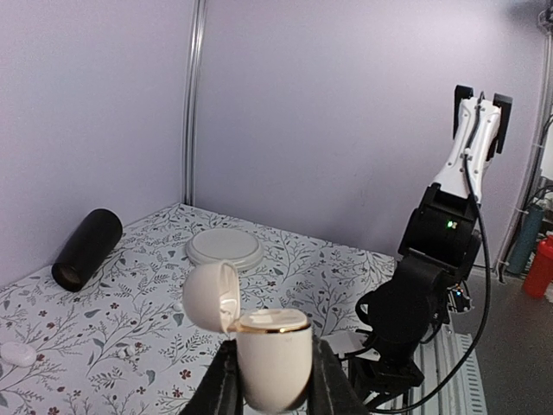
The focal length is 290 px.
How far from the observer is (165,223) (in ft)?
2.635

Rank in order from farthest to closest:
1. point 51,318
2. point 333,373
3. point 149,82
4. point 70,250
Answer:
1. point 149,82
2. point 70,250
3. point 51,318
4. point 333,373

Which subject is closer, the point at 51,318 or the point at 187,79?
the point at 51,318

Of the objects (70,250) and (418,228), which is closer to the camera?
(418,228)

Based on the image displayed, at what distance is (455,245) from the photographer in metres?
0.261

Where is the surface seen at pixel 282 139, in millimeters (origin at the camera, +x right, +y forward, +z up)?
(26, 827, 182)

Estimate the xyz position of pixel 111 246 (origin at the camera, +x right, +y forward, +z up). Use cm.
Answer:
(-35.9, 58.1, -9.6)

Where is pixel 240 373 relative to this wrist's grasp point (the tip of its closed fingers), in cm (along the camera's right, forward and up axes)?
(-1.0, -2.0, 0.3)

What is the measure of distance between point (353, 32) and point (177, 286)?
0.742 meters

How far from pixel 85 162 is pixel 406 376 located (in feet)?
2.365

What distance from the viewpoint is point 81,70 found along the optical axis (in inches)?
19.83

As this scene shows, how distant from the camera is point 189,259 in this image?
2.094ft

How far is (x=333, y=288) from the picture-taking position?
595mm

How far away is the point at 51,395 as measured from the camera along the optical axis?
256mm

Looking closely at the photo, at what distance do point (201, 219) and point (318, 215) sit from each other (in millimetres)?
345

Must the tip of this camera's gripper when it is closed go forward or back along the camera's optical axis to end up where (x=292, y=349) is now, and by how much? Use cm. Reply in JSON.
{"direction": "back", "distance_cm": 2.3}

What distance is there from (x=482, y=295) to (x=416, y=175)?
356 mm

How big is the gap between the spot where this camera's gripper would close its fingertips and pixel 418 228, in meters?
0.251

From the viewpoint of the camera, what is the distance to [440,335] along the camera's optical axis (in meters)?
0.452

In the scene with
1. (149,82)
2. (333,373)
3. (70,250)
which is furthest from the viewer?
(149,82)

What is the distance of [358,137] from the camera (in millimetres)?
747

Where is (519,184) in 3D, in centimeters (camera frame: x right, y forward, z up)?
(66.4, 60.4, 5.1)

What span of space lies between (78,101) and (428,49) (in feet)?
2.760

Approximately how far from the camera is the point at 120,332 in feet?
1.318

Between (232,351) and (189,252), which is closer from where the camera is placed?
(232,351)

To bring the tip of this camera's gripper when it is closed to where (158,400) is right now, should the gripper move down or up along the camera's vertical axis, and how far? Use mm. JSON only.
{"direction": "down", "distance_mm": 203}

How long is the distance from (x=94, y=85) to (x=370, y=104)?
2.226 ft
